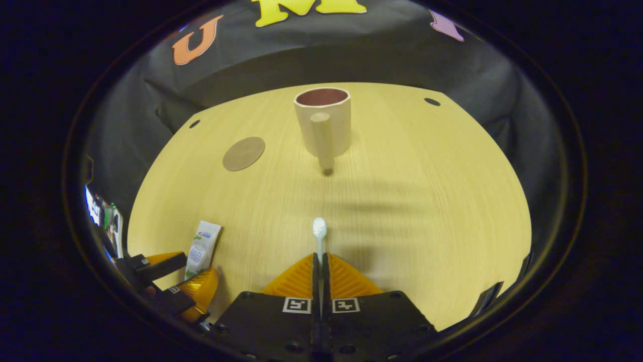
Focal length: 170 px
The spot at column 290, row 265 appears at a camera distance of 18 cm.
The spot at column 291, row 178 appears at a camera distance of 24 cm.
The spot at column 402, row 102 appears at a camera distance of 34 cm.
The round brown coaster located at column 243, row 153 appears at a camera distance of 30 cm.
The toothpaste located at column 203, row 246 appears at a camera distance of 18 cm.
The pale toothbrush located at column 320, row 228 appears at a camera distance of 17 cm.
